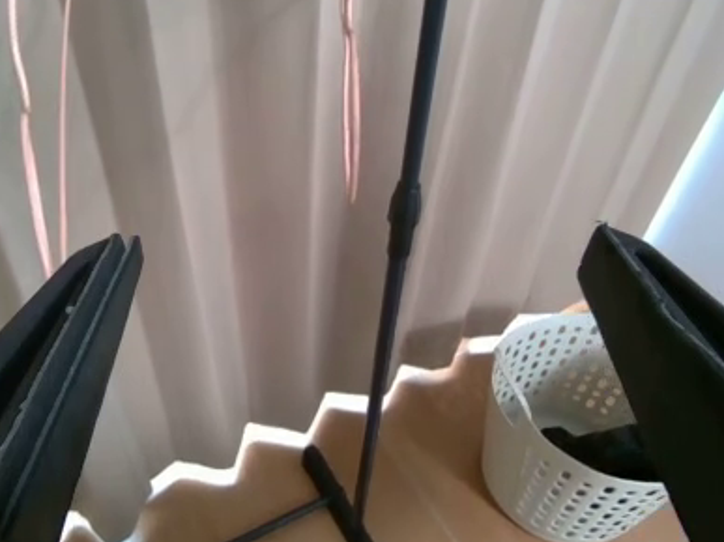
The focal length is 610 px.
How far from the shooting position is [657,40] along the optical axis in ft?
3.751

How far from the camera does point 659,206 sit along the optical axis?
157.6 centimetres

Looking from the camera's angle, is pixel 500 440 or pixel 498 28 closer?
pixel 498 28

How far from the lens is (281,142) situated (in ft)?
2.758

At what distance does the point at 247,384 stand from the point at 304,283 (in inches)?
13.18

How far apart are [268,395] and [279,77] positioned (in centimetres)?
69.9

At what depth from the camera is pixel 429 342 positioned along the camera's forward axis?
1.442 metres

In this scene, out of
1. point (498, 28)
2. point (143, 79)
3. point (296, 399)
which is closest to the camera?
point (143, 79)

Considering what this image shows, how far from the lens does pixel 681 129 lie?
139.8cm

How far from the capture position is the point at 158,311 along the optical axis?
929 millimetres

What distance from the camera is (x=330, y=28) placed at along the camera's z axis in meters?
0.748

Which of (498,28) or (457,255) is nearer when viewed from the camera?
(498,28)

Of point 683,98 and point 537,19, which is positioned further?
point 683,98

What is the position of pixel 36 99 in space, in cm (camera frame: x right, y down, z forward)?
(-36.1, -19.0, 65.0)

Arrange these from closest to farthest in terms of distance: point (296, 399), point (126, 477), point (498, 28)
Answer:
point (498, 28) → point (126, 477) → point (296, 399)

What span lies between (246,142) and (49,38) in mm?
279

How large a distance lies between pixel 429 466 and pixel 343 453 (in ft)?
0.627

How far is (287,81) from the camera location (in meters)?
0.780

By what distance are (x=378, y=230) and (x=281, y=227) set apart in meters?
0.223

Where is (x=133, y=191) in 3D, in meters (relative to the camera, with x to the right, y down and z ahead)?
(-0.302, -0.105, 0.786)

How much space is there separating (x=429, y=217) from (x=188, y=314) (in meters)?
0.472

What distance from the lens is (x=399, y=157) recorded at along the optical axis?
99.8 cm

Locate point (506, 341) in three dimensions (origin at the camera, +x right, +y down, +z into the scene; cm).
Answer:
(28.1, 13.8, 122.4)
